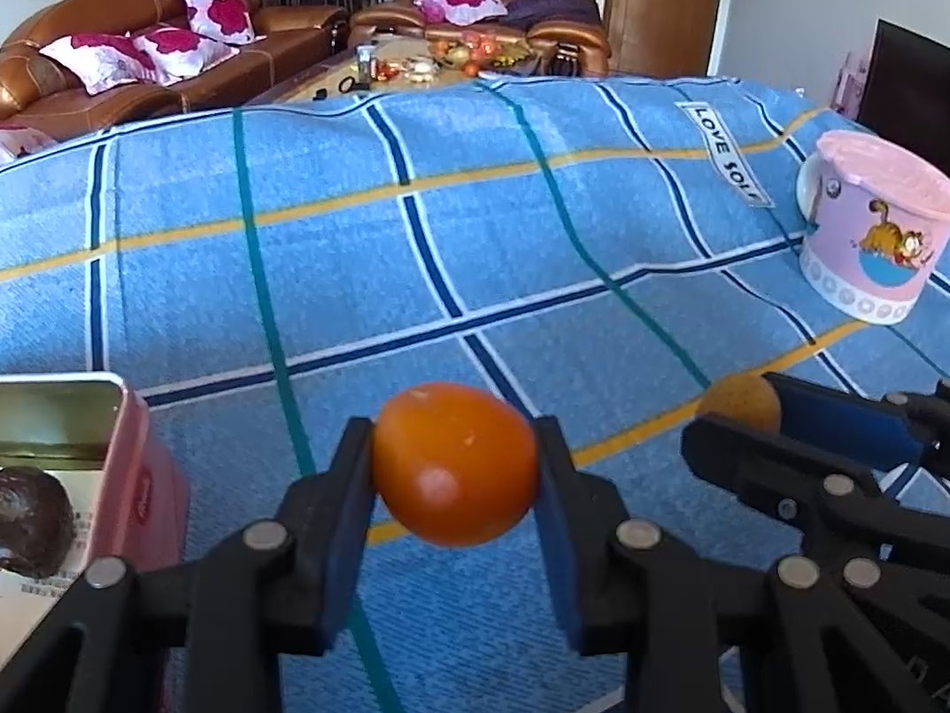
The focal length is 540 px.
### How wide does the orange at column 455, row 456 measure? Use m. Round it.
0.03 metres

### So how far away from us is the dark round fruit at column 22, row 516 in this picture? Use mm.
116 millimetres

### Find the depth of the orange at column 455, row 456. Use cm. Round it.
10 centimetres

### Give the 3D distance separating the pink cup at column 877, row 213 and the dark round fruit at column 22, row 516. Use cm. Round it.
38 centimetres

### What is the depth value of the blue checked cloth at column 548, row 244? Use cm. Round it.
27 centimetres

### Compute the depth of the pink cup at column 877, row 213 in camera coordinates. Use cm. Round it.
21 centimetres

